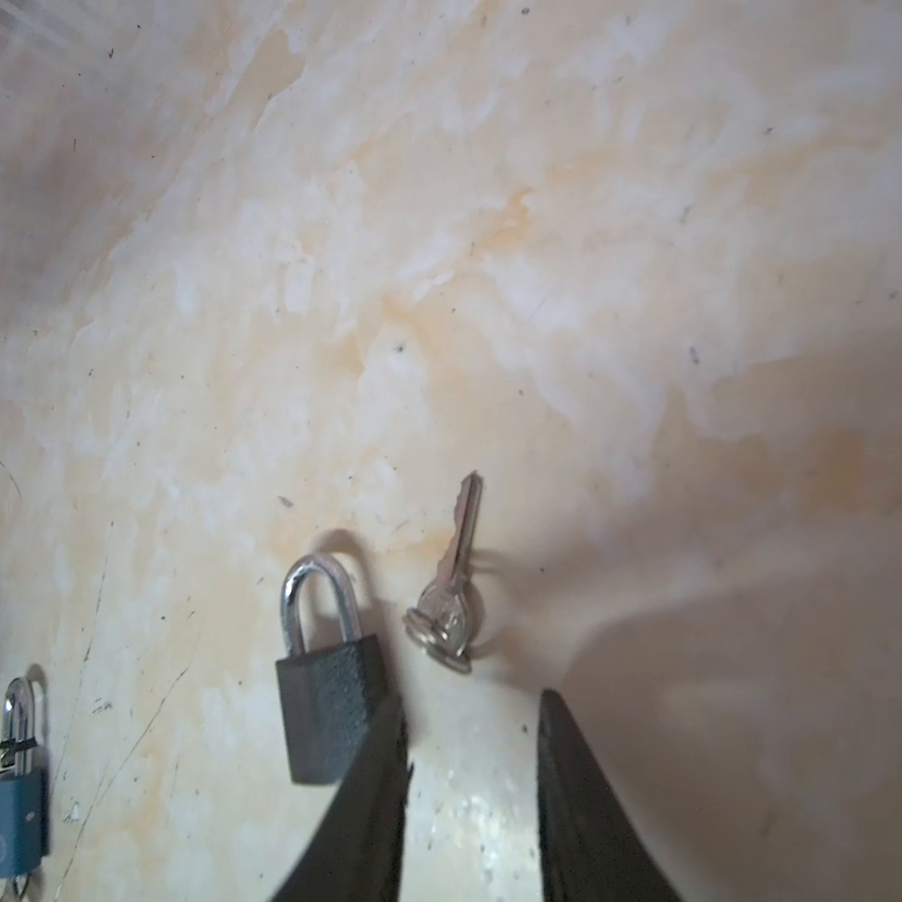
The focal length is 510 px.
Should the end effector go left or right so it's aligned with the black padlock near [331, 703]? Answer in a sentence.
To bring the tool in line with the black padlock near [331, 703], nudge it left.

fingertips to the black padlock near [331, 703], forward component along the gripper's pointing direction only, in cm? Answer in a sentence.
The gripper's remaining advance to be level with the black padlock near [331, 703] is 1.9 centimeters.

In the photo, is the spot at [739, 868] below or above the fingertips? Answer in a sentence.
In the photo, the spot at [739, 868] is below the fingertips.

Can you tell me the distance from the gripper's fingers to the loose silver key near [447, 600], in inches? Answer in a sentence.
The gap between the jaw tips and the loose silver key near [447, 600] is about 1.1 inches.

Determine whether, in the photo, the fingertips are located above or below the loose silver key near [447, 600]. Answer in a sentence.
The fingertips appear below the loose silver key near [447, 600] in the photo.

